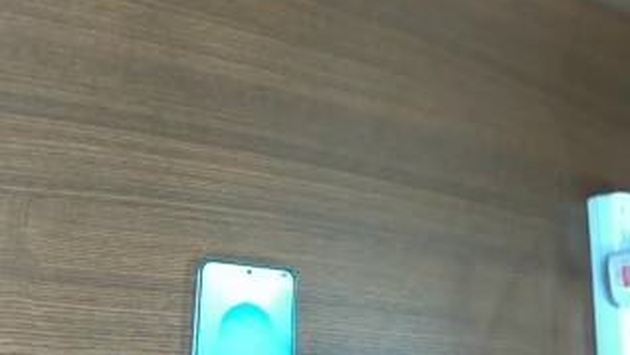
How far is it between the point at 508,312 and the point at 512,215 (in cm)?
8.4

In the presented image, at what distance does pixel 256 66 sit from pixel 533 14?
31.8 cm

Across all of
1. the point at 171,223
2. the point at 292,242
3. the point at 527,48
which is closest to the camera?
the point at 171,223

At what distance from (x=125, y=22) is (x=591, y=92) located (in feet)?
1.53

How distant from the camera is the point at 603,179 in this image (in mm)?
651

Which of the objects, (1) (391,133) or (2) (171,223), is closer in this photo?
(2) (171,223)

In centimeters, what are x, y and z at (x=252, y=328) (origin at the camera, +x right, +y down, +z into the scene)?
(-4.1, 9.8, 41.1)

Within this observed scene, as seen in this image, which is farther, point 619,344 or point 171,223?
point 619,344

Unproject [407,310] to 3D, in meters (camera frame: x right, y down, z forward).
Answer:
(0.067, 0.100, 0.491)

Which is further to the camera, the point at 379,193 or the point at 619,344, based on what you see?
the point at 619,344

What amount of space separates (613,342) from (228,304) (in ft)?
1.18

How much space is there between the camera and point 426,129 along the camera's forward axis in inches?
21.45

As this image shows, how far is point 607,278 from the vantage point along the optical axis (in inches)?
23.41

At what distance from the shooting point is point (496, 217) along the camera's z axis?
1.850ft

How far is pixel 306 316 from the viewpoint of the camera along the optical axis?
44.3cm

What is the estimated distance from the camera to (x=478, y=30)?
1.993 ft

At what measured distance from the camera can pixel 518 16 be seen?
0.64 metres

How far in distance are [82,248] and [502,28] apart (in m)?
0.44

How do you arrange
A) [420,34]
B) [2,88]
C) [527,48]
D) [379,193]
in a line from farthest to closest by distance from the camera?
[527,48], [420,34], [379,193], [2,88]

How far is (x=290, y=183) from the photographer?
1.518 feet

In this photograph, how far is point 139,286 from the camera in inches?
15.15

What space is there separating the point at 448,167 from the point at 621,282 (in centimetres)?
17.7

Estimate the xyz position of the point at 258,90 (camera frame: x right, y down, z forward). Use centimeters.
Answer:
(-4.2, -6.2, 46.7)
